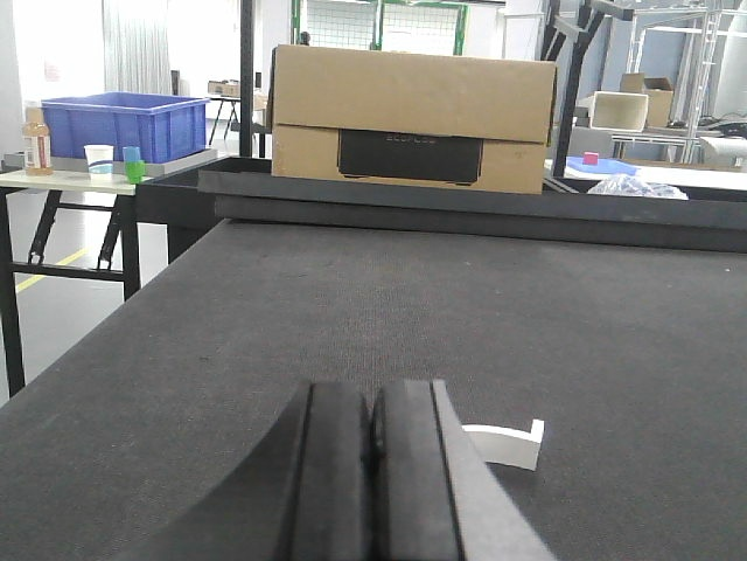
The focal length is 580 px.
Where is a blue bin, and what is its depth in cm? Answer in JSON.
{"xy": [123, 124], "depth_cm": 151.8}
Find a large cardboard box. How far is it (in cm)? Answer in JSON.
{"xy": [411, 117], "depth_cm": 95.3}
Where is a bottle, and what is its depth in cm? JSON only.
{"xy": [37, 140], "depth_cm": 142.6}
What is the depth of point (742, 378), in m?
0.527
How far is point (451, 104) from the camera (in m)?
0.948
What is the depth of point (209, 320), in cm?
58.2
